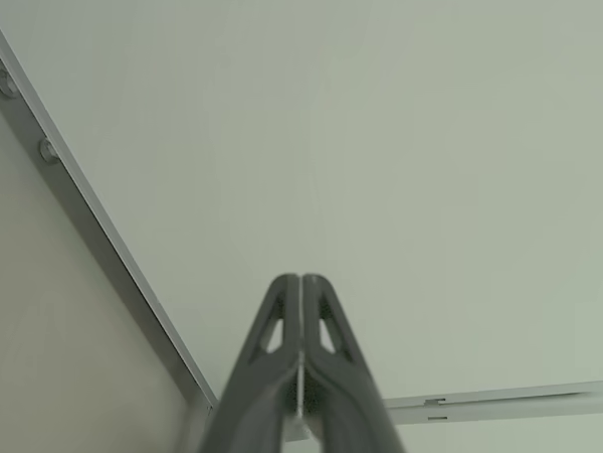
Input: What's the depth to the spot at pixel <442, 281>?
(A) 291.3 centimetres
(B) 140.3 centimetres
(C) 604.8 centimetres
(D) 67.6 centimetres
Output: (D) 67.6 centimetres
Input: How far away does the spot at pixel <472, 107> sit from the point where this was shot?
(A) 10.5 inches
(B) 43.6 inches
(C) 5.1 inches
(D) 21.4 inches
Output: (D) 21.4 inches
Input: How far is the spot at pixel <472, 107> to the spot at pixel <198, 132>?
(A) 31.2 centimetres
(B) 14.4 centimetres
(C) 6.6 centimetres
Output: (A) 31.2 centimetres
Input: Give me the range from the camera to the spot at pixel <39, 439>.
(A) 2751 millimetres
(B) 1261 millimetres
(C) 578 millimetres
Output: (C) 578 millimetres
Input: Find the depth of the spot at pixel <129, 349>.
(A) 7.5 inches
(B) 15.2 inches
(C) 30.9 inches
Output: (C) 30.9 inches
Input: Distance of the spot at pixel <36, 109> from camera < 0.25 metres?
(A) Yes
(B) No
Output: (B) No
